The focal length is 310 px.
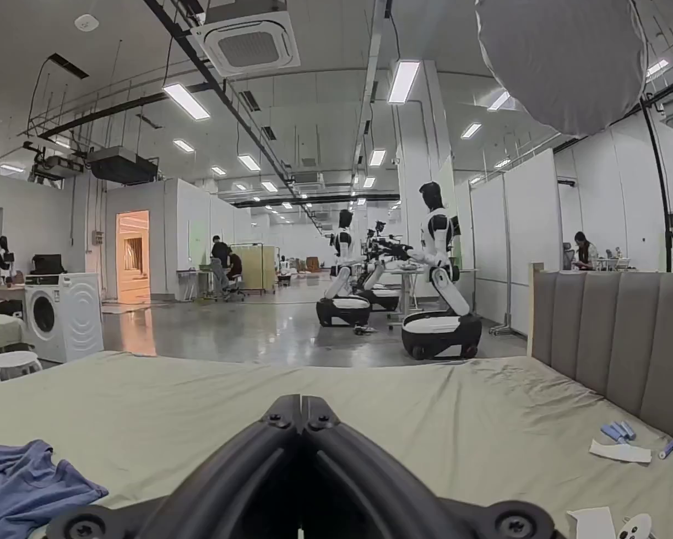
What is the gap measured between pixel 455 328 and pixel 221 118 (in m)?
7.884

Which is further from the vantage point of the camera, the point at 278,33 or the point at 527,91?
the point at 278,33

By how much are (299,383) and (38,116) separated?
9149 mm

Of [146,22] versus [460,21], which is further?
[460,21]

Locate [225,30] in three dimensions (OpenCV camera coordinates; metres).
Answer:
(-1.053, -2.464, 2.456)

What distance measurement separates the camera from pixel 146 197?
6995 mm

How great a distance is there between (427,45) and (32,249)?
391.92 inches

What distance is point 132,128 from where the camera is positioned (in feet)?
22.567

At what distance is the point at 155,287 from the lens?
278.09 inches

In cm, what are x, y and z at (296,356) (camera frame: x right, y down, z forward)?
(-38.1, 84.0, 293.9)

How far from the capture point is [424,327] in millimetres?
2631

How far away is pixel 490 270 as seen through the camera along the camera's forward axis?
12.422ft

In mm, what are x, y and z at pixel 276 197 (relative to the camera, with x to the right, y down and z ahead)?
(-1653, -2024, 8533)

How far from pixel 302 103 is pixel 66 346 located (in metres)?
7.484

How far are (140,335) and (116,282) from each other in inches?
178.72

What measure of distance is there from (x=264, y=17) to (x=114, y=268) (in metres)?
7.307

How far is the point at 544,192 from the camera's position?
8.007 feet

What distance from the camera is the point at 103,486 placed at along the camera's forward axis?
1.197ft

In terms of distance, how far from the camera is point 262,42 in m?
2.779

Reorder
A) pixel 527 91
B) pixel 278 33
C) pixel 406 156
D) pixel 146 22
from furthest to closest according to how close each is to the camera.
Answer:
pixel 406 156 → pixel 146 22 → pixel 278 33 → pixel 527 91

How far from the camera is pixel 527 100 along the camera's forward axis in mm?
1123

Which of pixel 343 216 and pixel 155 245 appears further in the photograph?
pixel 155 245

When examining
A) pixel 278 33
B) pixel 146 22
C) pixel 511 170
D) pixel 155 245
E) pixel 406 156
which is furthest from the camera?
pixel 155 245
